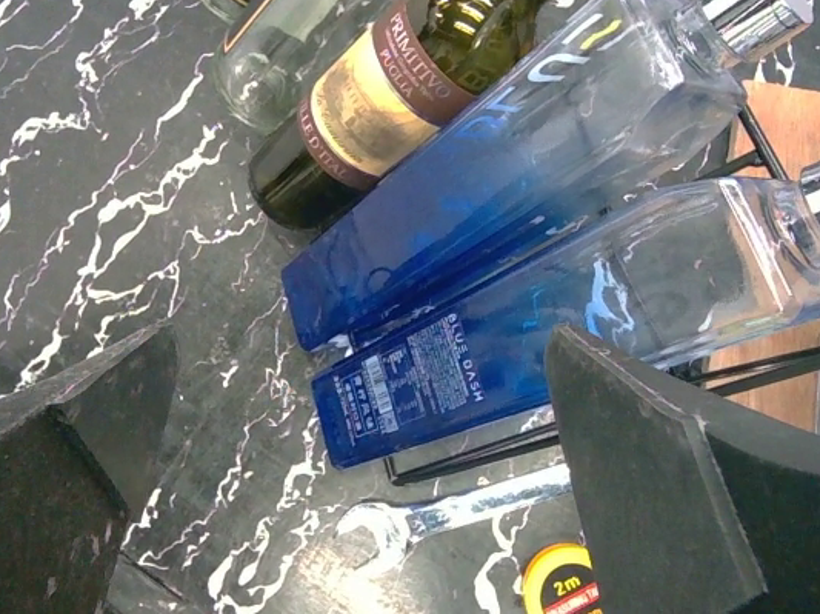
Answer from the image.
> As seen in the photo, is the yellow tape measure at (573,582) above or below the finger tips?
The yellow tape measure at (573,582) appears below the finger tips in the photo.
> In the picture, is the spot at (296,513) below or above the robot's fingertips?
The spot at (296,513) appears below the robot's fingertips in the picture.
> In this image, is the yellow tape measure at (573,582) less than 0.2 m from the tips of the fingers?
No
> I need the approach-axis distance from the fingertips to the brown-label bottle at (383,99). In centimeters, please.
20.7 cm along the approach axis.
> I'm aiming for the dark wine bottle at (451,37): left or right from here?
Right, as far as I can tell.
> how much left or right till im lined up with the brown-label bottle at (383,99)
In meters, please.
Should be 0.012 m to the right.
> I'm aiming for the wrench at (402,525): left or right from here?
Confirmed: right.
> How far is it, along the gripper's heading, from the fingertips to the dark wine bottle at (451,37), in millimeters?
The dark wine bottle at (451,37): 213 mm.
